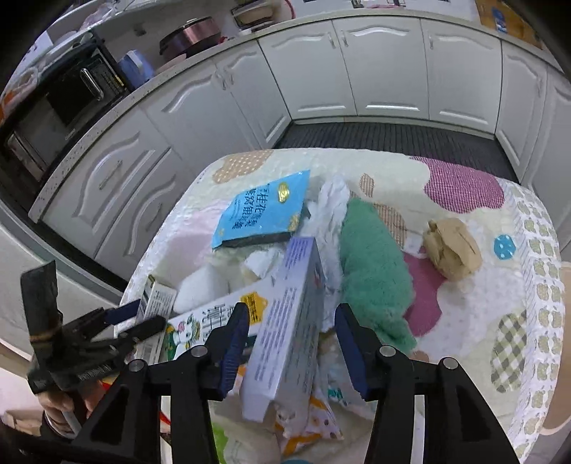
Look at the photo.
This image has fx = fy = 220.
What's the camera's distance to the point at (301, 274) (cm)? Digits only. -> 13.6
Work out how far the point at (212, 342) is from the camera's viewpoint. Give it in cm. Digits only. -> 8.3
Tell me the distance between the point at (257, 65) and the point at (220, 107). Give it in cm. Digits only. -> 45.0
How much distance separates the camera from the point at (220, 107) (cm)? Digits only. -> 77.7
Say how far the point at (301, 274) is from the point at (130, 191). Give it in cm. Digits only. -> 67.4
